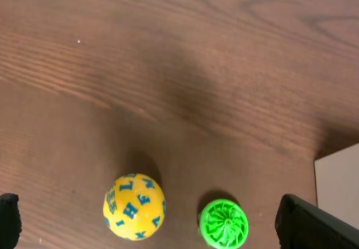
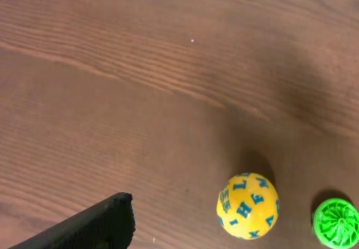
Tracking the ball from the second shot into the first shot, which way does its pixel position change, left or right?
left

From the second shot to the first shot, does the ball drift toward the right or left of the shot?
left

